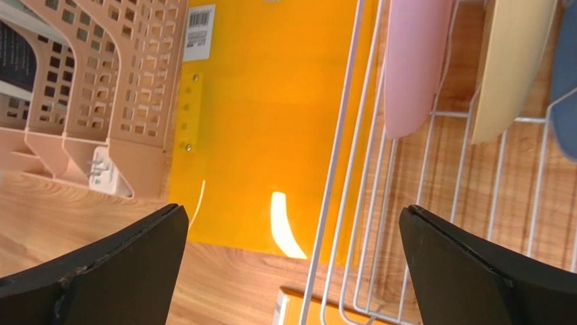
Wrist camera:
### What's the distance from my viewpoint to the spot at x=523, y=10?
0.17 meters

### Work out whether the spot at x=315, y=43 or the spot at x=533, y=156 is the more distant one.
The spot at x=315, y=43

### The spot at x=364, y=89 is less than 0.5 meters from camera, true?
Yes

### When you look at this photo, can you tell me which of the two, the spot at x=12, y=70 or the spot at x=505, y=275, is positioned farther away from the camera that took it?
The spot at x=12, y=70

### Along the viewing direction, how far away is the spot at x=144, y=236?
0.11 meters

